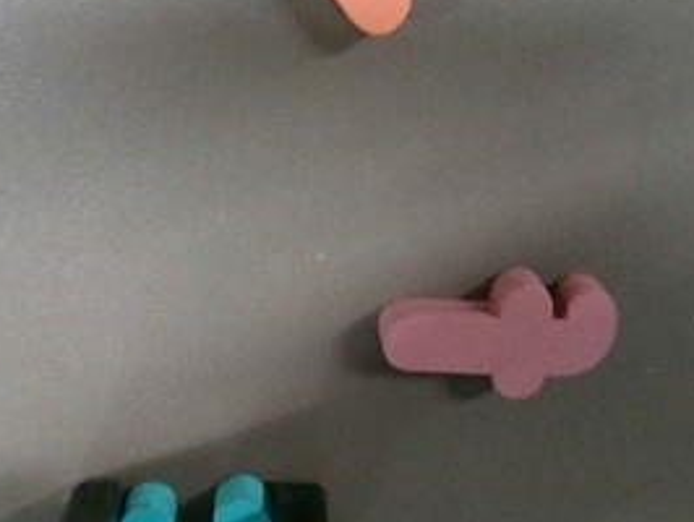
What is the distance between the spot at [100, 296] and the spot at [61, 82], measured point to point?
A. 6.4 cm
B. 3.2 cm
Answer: B
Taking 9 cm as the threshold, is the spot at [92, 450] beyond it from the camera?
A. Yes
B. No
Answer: A
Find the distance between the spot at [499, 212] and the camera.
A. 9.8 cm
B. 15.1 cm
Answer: B
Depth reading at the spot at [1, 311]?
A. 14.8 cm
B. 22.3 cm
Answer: A
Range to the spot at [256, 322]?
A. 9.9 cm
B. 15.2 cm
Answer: B
